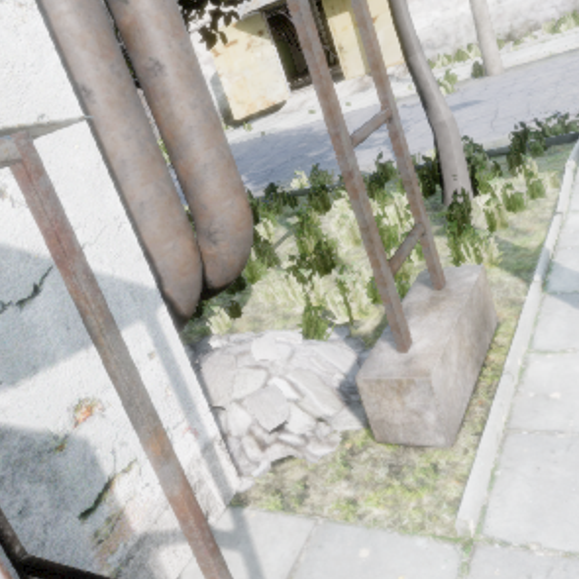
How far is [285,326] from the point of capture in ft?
24.0

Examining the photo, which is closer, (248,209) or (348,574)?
(348,574)

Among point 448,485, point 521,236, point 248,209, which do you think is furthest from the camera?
point 521,236

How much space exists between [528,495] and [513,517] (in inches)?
7.8

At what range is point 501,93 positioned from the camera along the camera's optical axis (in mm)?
15305

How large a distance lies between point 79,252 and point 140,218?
3256 mm

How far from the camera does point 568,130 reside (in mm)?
10130

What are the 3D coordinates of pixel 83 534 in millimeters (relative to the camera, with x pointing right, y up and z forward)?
(-1221, -1421, 3655)

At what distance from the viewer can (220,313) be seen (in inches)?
302

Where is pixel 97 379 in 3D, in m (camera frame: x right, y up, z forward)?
(-1.20, -0.55, 3.82)

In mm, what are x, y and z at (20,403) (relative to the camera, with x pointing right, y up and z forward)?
(-1487, -615, 3356)

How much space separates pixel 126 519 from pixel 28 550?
28.0 inches

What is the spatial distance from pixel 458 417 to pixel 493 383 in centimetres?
56

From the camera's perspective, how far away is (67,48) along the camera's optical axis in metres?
4.51

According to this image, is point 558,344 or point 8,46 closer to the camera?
point 8,46

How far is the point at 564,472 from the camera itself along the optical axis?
4.14m

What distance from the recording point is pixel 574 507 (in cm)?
388

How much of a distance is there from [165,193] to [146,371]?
1.63 metres

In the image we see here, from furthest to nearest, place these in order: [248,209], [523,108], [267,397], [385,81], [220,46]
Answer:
[220,46] → [523,108] → [248,209] → [267,397] → [385,81]

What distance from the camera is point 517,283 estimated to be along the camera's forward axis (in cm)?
652

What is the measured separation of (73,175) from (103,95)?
47.5 inches

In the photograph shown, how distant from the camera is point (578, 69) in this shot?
14830mm

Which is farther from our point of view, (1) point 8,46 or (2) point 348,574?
(2) point 348,574
